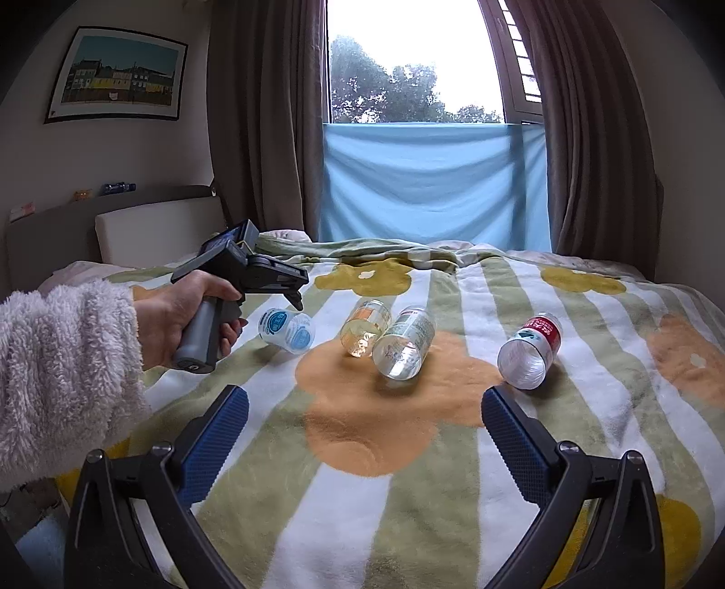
Given the spot at pixel (335,288) and the blanket at (385,499), return the one closer to the camera. The blanket at (385,499)
What's the distance to the spot at pixel (137,296) from the camera position, in cm? No need to be exact. Say it as you would aloud. Fifty-one centimetres
Which is farther from the spot the photo was taken from, the spot at pixel (374,425) or the spot at pixel (367,231)? The spot at pixel (367,231)
Of the two, the spot at pixel (190,229) and the spot at pixel (191,267), which one is farther back? The spot at pixel (190,229)
